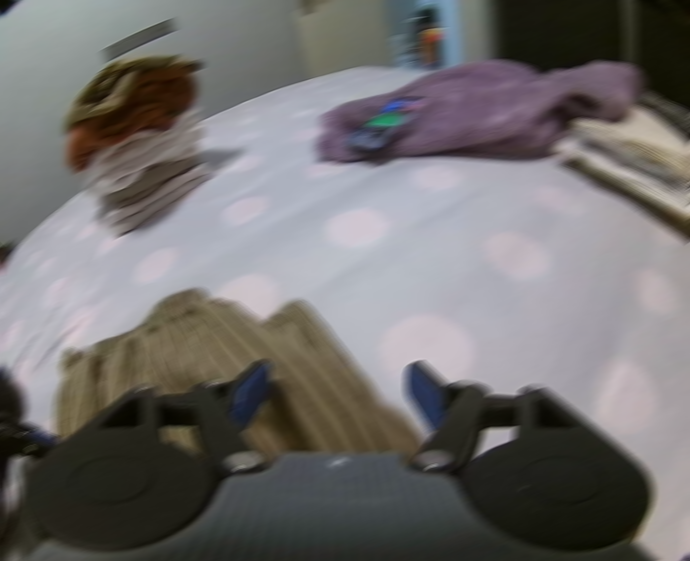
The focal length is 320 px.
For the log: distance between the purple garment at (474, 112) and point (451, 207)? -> 8.6 in.
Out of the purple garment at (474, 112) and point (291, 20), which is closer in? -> The purple garment at (474, 112).
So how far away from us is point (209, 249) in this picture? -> 17.1 in.
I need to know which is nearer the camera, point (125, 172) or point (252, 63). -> Point (125, 172).
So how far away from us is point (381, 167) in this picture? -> 19.8 in.
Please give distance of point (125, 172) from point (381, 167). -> 17.0 in.
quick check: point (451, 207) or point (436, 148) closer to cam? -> Point (451, 207).
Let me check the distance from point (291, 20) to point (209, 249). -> 78.2 in.
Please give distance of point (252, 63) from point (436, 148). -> 68.7 in.
